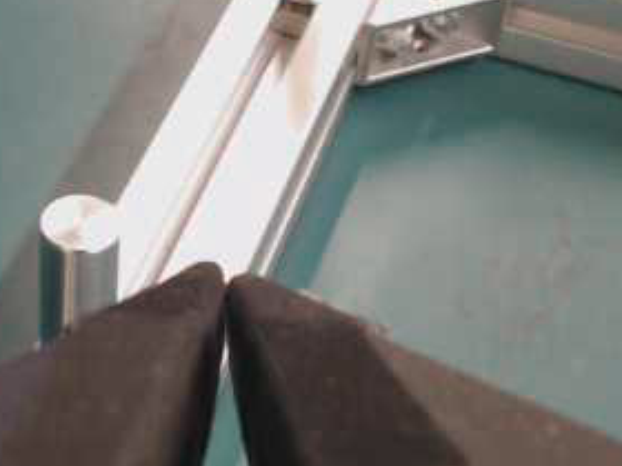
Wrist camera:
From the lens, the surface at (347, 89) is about 14.1 inches away.
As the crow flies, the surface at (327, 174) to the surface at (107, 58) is 2.7 inches.
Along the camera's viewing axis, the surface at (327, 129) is 13.4 inches out.
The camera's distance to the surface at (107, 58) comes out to 14.4 inches.
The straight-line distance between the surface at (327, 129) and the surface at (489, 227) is 1.8 inches.
